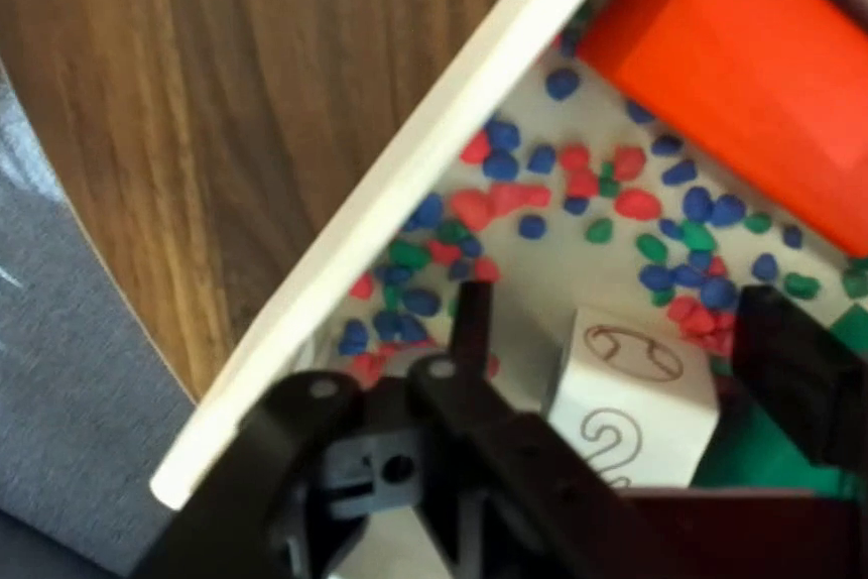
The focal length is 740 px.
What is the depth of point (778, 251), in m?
0.166
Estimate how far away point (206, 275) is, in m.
0.171
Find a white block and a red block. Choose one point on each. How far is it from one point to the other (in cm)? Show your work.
White block: at (641, 395), depth: about 15.3 cm
Red block: at (777, 81), depth: about 13.3 cm
Offset in the image plane: about 6.4 cm
Depth offset = 15.3 - 13.3 = 2.0 cm
Straight-line distance = sqrt(offset in the image plane^2 + depth offset^2) = sqrt(6.4^2 + 2.0^2) = 6.7 cm
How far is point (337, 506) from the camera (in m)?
0.114
